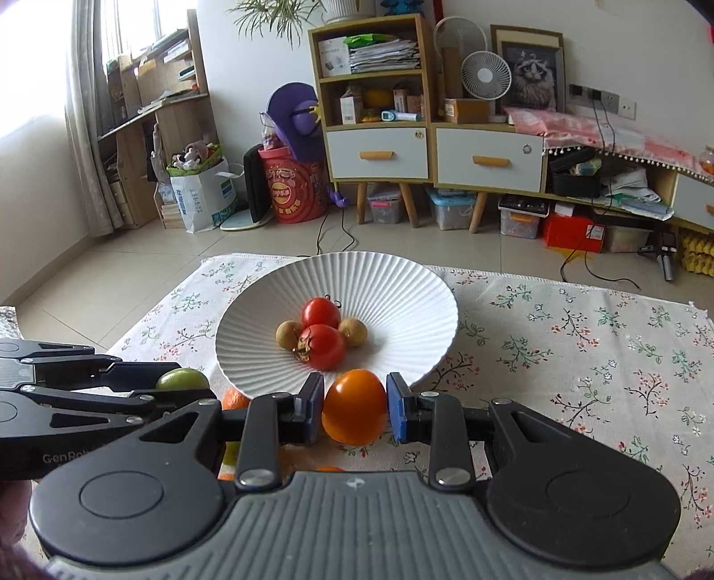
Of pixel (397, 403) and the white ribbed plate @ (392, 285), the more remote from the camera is the white ribbed plate @ (392, 285).
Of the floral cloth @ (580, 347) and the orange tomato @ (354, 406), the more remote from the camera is the floral cloth.
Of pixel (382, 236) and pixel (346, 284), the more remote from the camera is pixel (382, 236).
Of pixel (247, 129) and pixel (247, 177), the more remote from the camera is pixel (247, 129).
